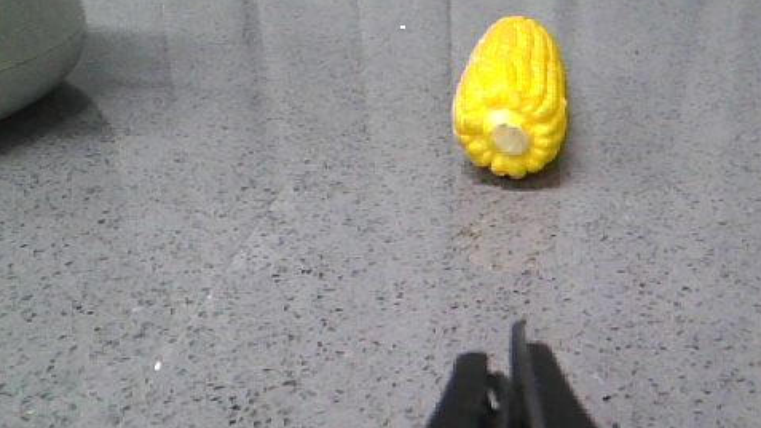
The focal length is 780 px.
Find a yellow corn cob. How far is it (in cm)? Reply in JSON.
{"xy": [508, 109], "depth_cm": 33.0}
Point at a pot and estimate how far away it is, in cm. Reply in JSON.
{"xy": [34, 0], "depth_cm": 37.1}
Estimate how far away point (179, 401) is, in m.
0.23
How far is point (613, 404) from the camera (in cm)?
22.7
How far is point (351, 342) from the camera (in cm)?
25.0
